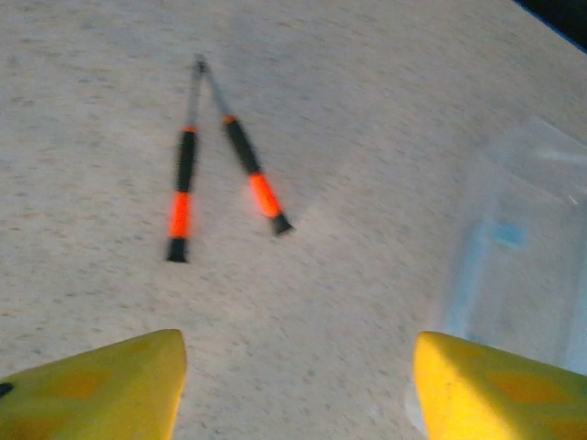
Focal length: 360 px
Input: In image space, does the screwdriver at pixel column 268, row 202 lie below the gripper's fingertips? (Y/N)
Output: N
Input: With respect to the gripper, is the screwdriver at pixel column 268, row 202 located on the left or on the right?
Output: left
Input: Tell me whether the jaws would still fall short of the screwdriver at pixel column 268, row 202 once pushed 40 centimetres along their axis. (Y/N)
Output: N
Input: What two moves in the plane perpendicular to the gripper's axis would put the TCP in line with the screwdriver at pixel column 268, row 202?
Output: left by 2.3 centimetres; down by 3.4 centimetres
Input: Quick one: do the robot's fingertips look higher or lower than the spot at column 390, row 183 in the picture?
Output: lower
